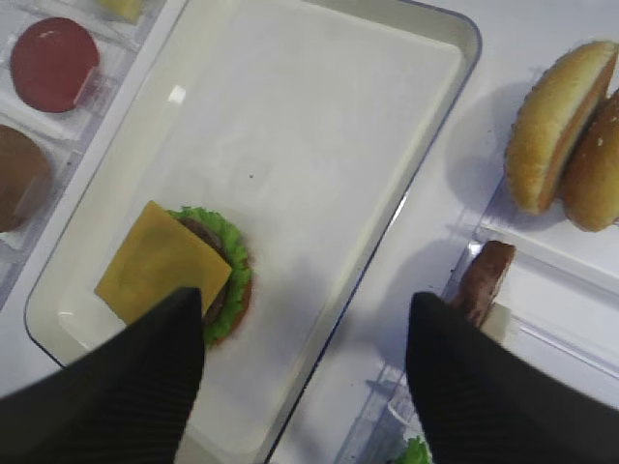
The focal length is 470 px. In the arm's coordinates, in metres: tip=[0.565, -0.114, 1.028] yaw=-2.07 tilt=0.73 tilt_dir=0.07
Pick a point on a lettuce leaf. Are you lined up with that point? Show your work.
Lettuce leaf: pixel (237, 255)
Spot straight below the gripper: (448, 318)
Offset right in the image ≈ -0.144 m
Offset up in the image ≈ 0.045 m
Image right, in the arm's axes = (cos(yaw), sin(yaw)) = (cos(-2.07), sin(-2.07)) = (-0.479, -0.878)
Image up, in the arm's axes = (-sin(yaw), cos(yaw)) = (0.878, -0.479)
Move = offset right × image right + offset up × image up = -0.144 × (-0.479, -0.878) + 0.045 × (0.878, -0.479) = (0.108, 0.105) m
Goal = tip + move = (0.565, -0.114) + (0.108, 0.105) = (0.673, -0.009) m
Length of the move = √(0.108² + 0.105²) = 0.151 m
Lined up (within 0.02 m)? 0.151 ≥ 0.02, so no
